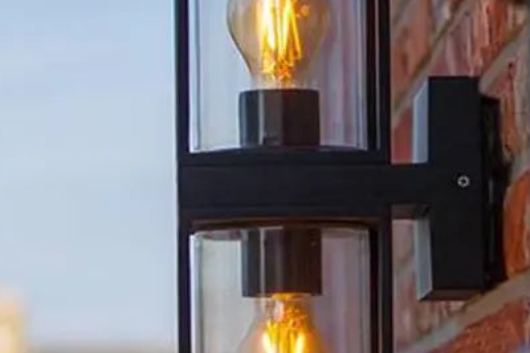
Tell me the distance between the camera and the black metal bracket @ (376, 187). Reply in plain English. 2.08 metres, roughly.
Tell me the actual length of the black metal bracket @ (376, 187). Reply in plain English. Roughly 0.18 metres at its longest.
What's the 3D distance the rectangular metal frame @ (292, 201) to the black metal bracket @ (376, 187)? Reply in plain English. 0.05 metres or so.
